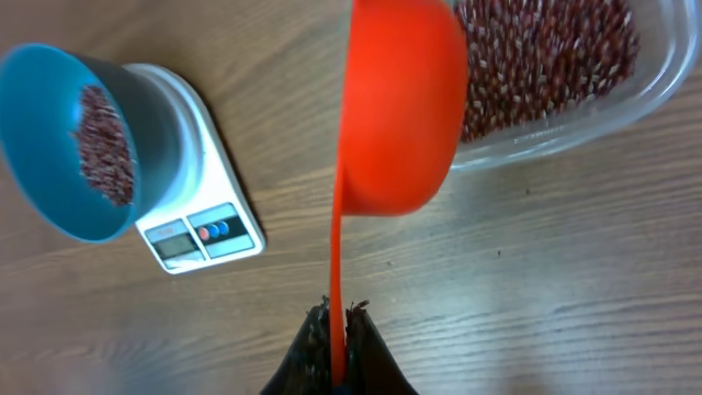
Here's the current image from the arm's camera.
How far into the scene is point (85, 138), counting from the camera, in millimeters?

Estimated at 353 mm.

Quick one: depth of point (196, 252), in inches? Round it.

The depth is 16 in.

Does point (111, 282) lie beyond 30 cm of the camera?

Yep.

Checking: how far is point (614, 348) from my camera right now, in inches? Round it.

Estimated at 11 in.

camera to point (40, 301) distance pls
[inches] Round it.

Depth: 23 in.

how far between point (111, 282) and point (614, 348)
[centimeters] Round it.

Looks like 59 cm.

